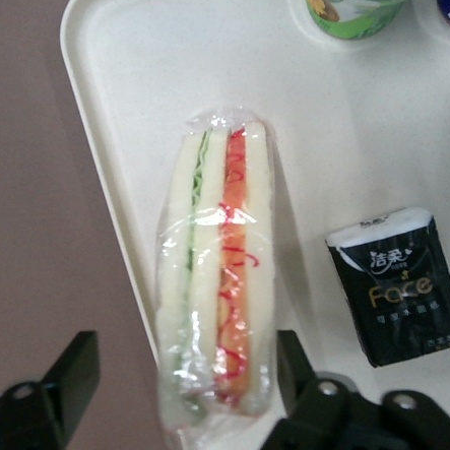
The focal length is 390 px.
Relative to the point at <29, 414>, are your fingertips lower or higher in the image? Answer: higher
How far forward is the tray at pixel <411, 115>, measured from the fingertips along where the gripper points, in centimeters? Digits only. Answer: 6.9
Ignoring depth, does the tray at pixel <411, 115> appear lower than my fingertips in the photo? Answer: no
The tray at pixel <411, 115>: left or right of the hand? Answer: right
